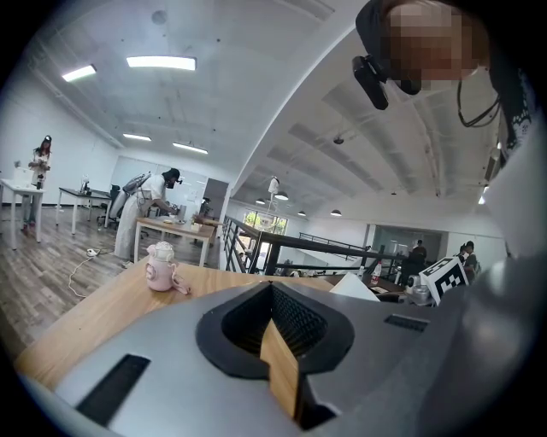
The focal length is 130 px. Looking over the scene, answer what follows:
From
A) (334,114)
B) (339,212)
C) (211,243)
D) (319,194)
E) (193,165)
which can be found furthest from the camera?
(319,194)

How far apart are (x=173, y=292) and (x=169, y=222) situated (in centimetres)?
160.4

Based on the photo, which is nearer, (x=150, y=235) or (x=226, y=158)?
(x=150, y=235)

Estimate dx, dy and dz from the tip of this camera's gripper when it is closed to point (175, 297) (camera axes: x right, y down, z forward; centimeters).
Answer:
(-34.2, 22.3, 24.0)

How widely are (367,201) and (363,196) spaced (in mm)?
292

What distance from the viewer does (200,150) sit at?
352.3 centimetres

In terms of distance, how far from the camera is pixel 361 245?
202.08 inches

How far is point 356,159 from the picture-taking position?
337.0cm

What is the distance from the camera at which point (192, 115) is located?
287.8 cm

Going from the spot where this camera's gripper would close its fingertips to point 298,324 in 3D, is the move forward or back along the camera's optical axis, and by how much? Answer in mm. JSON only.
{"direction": "back", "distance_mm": 44}

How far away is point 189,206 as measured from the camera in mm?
4386

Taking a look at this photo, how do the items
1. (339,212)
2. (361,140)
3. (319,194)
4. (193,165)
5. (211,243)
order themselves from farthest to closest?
(319,194) → (339,212) → (193,165) → (211,243) → (361,140)

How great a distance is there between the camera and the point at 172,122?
10.182 feet

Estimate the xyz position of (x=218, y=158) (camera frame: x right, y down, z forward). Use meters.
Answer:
(-2.145, -2.464, 4.759)

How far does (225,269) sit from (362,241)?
19.089ft

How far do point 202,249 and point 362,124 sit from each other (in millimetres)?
3724

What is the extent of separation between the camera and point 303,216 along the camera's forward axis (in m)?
6.400

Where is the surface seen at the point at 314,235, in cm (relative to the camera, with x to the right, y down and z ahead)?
(213.3, 84.5, 610.0)

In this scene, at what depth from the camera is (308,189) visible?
622.6 cm

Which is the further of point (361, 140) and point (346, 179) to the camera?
point (346, 179)

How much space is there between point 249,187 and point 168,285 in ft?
19.848

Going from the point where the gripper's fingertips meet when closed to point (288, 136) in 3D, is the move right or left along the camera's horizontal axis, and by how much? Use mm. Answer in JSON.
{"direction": "right", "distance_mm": 480}

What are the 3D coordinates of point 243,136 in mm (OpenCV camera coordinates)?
(-919, -2716, 3764)

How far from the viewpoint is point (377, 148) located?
2.523 metres

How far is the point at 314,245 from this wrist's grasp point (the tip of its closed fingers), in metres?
1.037

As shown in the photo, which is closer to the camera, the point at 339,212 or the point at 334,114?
the point at 334,114

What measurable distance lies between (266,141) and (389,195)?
5.992 m
